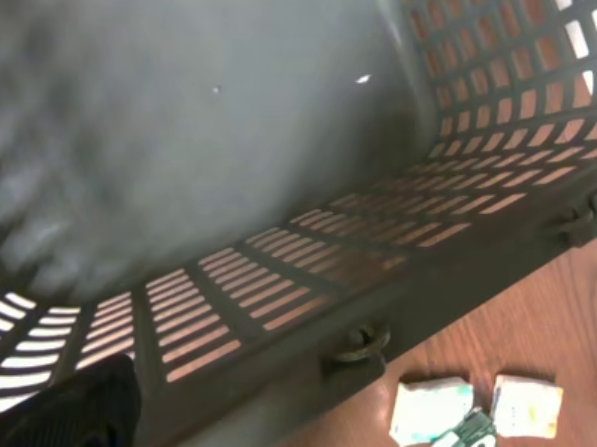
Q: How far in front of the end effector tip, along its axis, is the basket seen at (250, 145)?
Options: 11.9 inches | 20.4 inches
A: 11.9 inches
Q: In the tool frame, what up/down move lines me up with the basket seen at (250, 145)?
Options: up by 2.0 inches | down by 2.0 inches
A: down by 2.0 inches
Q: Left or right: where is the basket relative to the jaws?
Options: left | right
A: left
